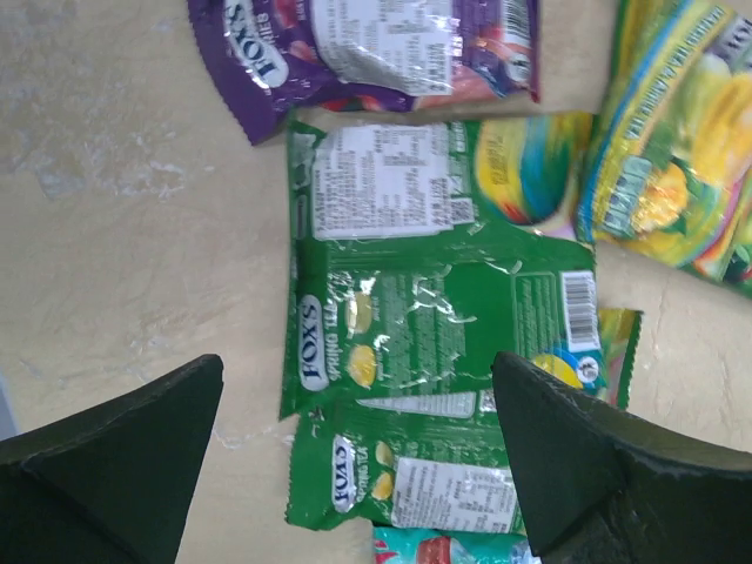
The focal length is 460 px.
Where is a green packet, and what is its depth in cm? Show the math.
Position in the image: (427, 270)
Edges: (290, 269), (592, 259)
Size in pixels = √((592 − 290)² + (269 − 259)²) = 302 px
Physical size ≈ 14.0 cm
Distance = focal length × physical size ÷ size in pixels = 460 × 14.0 ÷ 302 = 21.3 cm
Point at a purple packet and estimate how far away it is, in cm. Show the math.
Position in the image: (277, 55)
Edges: (209, 72), (537, 72)
Size in pixels = 537 − 209 = 328 px
Physical size ≈ 14.8 cm
Distance = focal length × physical size ÷ size in pixels = 460 × 14.8 ÷ 328 = 20.8 cm
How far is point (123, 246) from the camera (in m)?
0.234
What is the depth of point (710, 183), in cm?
20.5
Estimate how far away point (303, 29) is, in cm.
20.1
